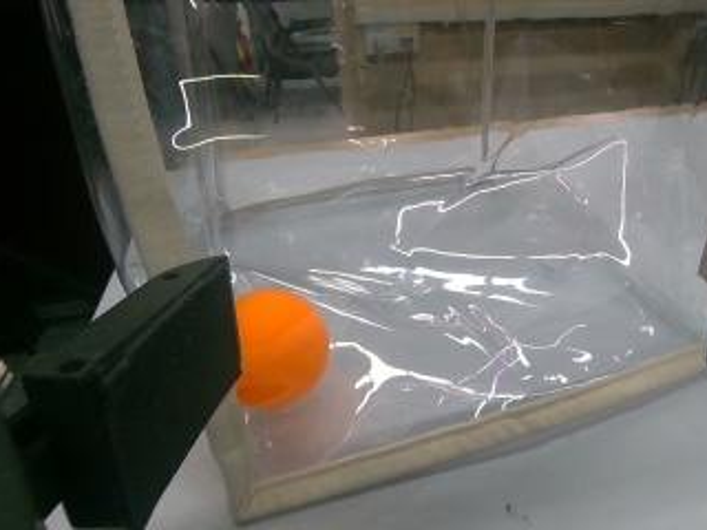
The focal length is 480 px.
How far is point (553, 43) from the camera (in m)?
0.452
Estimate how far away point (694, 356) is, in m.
0.199
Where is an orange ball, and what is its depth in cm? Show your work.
Location: (279, 325)
Edge pixels: (282, 292), (282, 407)
Size in pixels = 407 - 292 = 115 px
Actual size ≈ 4.2 cm
Distance from the camera = focal length * actual size / size in pixels = 480 * 4.2 / 115 = 17.5 cm
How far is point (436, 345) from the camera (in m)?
0.220
